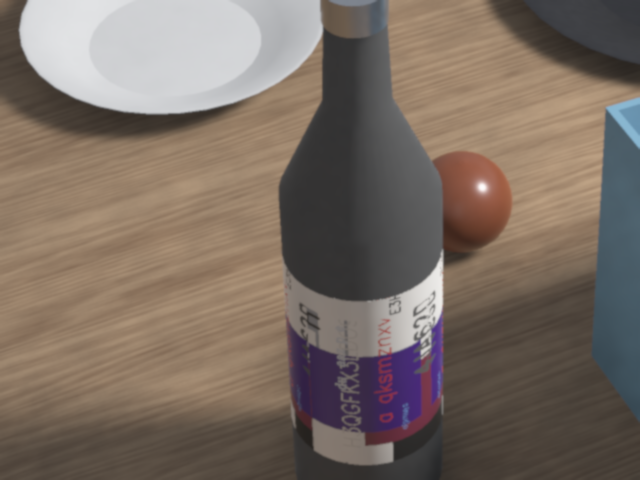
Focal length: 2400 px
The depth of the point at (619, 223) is 1.2 meters.
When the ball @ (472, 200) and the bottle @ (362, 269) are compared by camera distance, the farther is the ball.
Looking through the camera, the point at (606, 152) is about 1.2 meters away.
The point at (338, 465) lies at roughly 1.2 meters from the camera.
